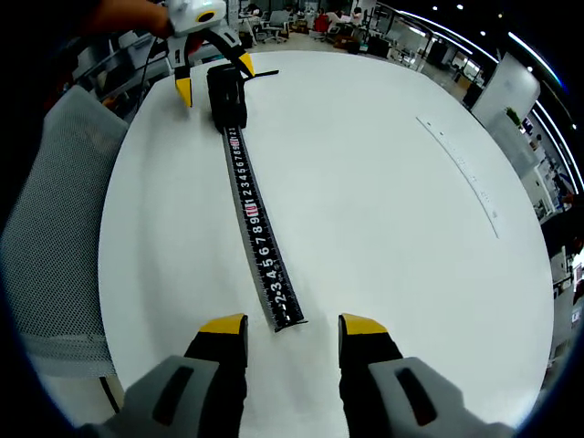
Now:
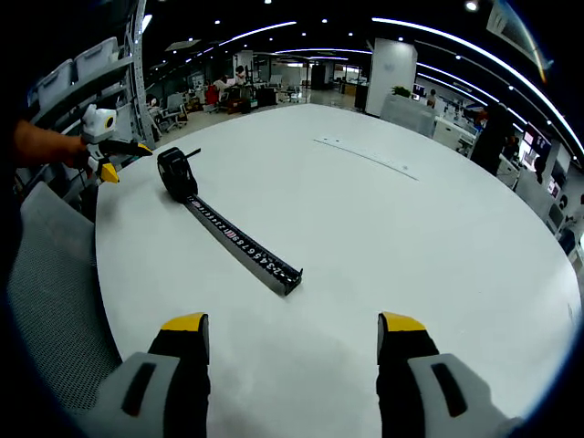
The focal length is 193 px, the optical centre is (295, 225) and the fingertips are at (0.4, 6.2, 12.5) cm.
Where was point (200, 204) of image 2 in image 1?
[238, 145]
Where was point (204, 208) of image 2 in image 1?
[241, 153]
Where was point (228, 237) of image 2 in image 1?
[246, 214]
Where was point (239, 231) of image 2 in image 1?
[264, 211]
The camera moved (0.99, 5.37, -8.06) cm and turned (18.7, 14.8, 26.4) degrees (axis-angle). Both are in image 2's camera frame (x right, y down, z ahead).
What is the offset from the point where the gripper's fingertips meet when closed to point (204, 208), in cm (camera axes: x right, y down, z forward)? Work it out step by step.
Same point in image 1: (241, 153)
Lens distortion: small
Corrected for the turn = (241, 153) rotated by (-18.7, -14.8, -26.4) degrees = (172, 258)
Shift in y = 258 - 208 = 50 px
Pixels from centre = 258 - 225 = 33 px
Depth = (focal length × move down - pixels from centre × move ahead) / shift = (193 × 5.37 - 33 × (-8.06)) / 50 = (1036.41 - (-265.98)) / 50 = 1302.39 / 50 = 26.0 cm
Right of the camera ≈ -13.3 cm
Down from the camera ≈ -2.5 cm
From the fingertips = (right, down, depth) - fingertips = (-13.3, -2.5, 26.0) - (0.4, 6.2, 12.5) = (-13.7, -8.7, 13.5) cm
Between the fingers? no
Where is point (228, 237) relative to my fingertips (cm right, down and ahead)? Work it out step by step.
Same point in image 1: (246, 214)
Lens distortion: small
Corrected for the turn = (246, 214) rotated by (-18.7, -14.8, -26.4) degrees = (201, 319)
Shift in y = 319 - 237 = 82 px
Pixels from centre = 319 - 225 = 94 px
Depth = (focal length × move down - pixels from centre × move ahead) / shift = (193 × 5.37 - 94 × (-8.06)) / 82 = (1036.41 - (-757.64)) / 82 = 1794.05 / 82 = 21.9 cm
Right of the camera ≈ -8.0 cm
Down from the camera ≈ 1.4 cm
From the fingertips = (right, down, depth) - fingertips = (-8.0, 1.4, 21.9) - (0.4, 6.2, 12.5) = (-8.4, -4.8, 9.4) cm
Between the fingers? no
